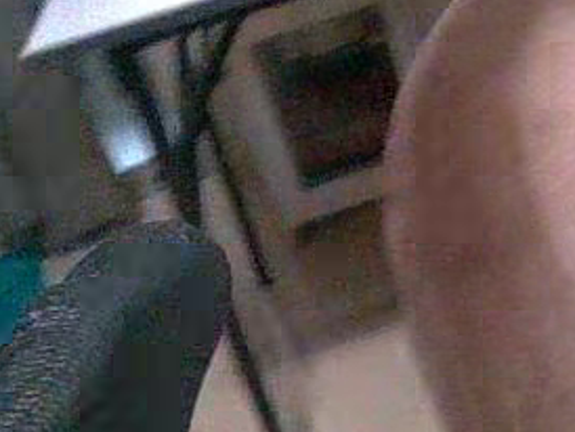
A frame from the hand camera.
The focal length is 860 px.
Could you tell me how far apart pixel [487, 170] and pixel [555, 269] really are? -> Roughly 7.6 centimetres in a straight line.
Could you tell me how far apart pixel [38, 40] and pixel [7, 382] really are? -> Roughly 73.2 centimetres in a straight line.
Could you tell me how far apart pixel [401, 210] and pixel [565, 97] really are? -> Roughly 13.1 centimetres in a straight line.
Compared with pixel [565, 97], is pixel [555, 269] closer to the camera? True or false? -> True.
